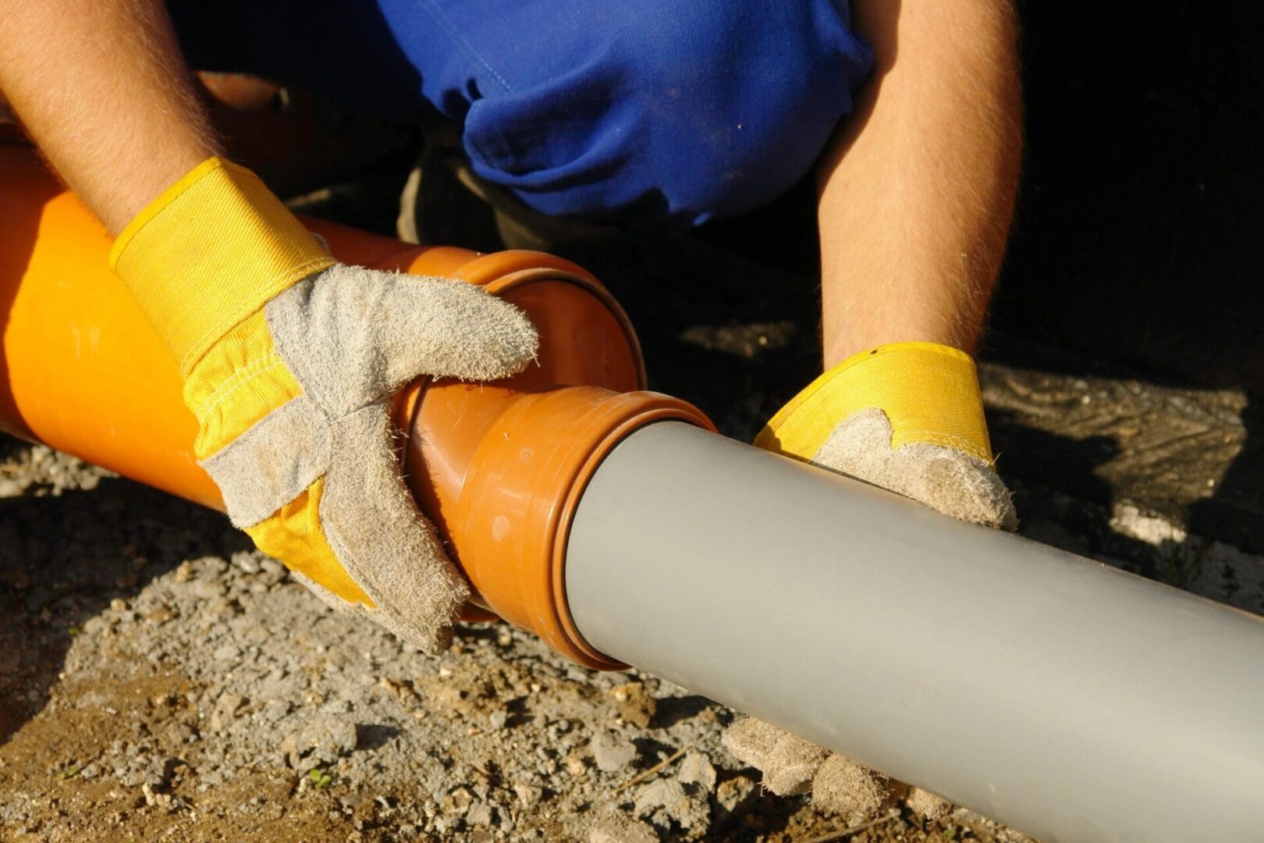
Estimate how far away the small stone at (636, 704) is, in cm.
139.8
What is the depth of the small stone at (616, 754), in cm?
136.5
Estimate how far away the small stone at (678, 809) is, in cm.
132.7
